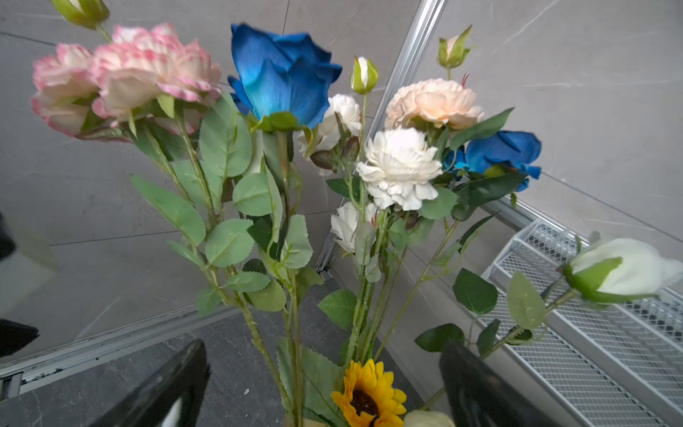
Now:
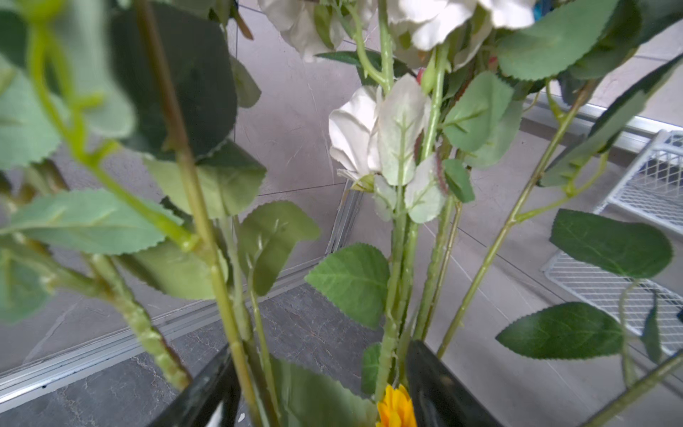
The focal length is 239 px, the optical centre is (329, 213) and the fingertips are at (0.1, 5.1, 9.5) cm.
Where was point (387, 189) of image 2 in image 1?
[358, 263]
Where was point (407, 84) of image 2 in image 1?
[368, 225]
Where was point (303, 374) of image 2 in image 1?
[307, 352]
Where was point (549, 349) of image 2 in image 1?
[437, 347]
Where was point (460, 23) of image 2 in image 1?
[391, 204]
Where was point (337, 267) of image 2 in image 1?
[331, 300]
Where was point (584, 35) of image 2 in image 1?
[450, 202]
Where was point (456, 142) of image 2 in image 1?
[393, 238]
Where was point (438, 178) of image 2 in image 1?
[379, 265]
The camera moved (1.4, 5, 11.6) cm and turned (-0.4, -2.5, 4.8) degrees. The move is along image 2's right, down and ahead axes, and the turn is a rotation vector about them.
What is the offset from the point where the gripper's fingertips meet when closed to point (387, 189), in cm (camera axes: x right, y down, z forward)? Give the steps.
Same point in image 1: (358, 263)
Lens distortion: small, but non-square pixels can throw off triangulation
Depth by eye ≈ 10.7 cm
Right of the camera = (x − centre x) × depth / focal length = (387 − 329) × 10.7 / 239 = 2.6 cm
Down from the camera = (y − centre y) × depth / focal length = (189 − 213) × 10.7 / 239 = -1.1 cm
From the fingertips = (right, down, depth) − fingertips = (2.6, -1.1, 10.7) − (0.1, 5.1, 9.5) = (2.5, -6.2, 1.2) cm
Would the fingertips close on that exact spot? no
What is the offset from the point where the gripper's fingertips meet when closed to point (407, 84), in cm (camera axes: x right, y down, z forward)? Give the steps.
Same point in image 1: (368, 225)
Lens distortion: small, but non-square pixels can throw off triangulation
Depth by eye ≈ 9.1 cm
Right of the camera ≈ 3.0 cm
Down from the camera ≈ -4.6 cm
From the fingertips = (right, down, depth) − fingertips = (3.0, -4.6, 9.1) − (0.1, 5.1, 9.5) = (2.9, -9.7, -0.4) cm
Would the fingertips close on that exact spot? no
